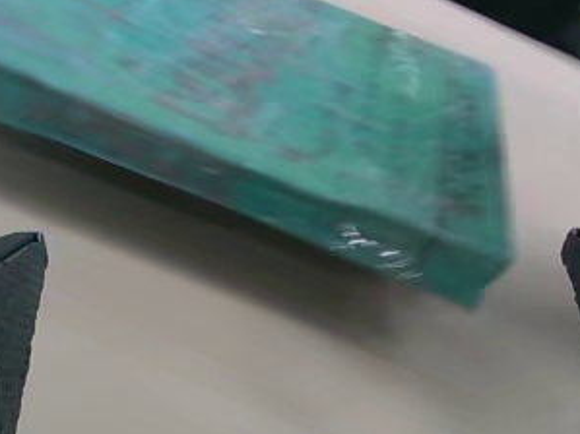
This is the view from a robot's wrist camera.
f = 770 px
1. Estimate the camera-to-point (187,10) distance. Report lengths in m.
about 0.333 m
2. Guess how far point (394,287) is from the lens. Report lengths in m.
about 0.317 m
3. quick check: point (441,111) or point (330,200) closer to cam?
point (330,200)
